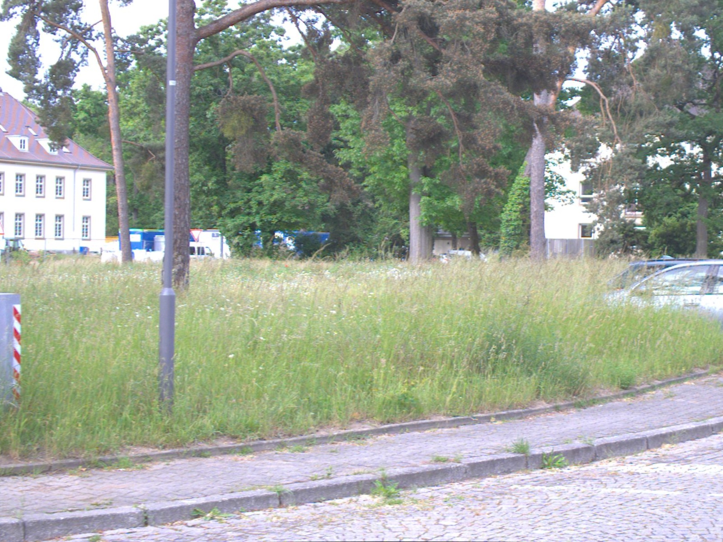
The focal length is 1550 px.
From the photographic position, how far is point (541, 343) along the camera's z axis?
14868mm

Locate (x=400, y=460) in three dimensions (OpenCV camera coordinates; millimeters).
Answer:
(280, 1362, 11210)

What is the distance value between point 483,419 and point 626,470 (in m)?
1.64

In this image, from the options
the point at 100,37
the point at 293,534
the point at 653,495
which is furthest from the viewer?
the point at 100,37

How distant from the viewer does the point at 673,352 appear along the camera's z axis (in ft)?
57.2

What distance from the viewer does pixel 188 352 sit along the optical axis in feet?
44.3

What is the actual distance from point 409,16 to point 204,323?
38.2 ft

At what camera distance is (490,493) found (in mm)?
10512

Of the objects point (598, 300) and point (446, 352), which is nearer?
point (446, 352)

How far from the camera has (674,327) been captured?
18.7 meters

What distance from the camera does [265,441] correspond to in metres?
11.3

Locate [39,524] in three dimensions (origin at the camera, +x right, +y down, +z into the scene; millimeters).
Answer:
(-1786, 1397, 8631)

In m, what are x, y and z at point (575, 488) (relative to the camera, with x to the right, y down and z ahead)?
(1.47, 1.48, 10.59)

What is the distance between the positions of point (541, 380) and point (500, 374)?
0.68 m

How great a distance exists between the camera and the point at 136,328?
14.0m

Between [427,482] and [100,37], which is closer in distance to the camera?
[427,482]

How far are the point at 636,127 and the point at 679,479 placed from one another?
2474 inches

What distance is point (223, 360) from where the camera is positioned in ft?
45.1

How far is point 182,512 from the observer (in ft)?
29.8

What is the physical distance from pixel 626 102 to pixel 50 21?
27.9 meters

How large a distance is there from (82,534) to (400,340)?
529 centimetres

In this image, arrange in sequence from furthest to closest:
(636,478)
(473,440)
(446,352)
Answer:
(446,352) > (473,440) > (636,478)

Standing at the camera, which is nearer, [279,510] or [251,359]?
[279,510]
